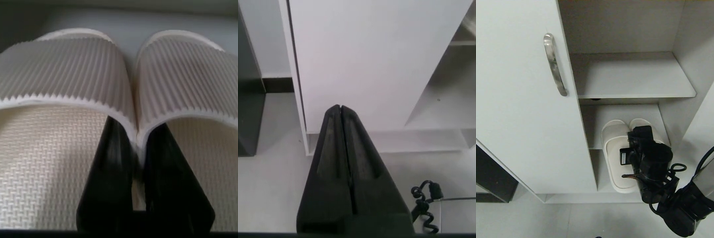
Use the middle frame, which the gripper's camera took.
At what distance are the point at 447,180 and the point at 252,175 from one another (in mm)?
615

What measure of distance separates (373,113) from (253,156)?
417mm

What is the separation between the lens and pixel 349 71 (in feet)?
1.403

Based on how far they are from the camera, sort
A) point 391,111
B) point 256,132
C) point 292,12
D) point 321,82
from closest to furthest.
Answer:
1. point 292,12
2. point 321,82
3. point 391,111
4. point 256,132

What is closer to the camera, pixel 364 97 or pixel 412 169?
pixel 364 97

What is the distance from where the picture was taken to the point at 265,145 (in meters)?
0.696

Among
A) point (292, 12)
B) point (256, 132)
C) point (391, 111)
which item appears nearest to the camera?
point (292, 12)

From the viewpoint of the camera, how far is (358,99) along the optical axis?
1.648 feet

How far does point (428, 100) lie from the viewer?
0.682 meters

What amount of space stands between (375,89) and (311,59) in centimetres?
16.0

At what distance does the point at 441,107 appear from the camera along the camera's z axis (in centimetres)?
67.5

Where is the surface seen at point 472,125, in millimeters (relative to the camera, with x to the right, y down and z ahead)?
(314, 18, 654)

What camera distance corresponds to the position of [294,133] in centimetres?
73.2

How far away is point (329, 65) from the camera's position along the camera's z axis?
410 mm

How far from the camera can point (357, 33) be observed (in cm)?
36.5

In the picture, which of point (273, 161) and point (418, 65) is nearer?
point (418, 65)

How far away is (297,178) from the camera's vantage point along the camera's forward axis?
658 millimetres

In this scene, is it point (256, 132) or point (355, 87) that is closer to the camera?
point (355, 87)

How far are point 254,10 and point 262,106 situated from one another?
0.327m

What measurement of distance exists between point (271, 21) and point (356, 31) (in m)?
0.373

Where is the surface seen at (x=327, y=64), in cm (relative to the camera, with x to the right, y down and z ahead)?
(-5.8, -10.2, 40.6)

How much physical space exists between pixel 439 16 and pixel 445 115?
352mm

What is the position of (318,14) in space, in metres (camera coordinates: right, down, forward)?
(-0.058, -0.159, 0.325)
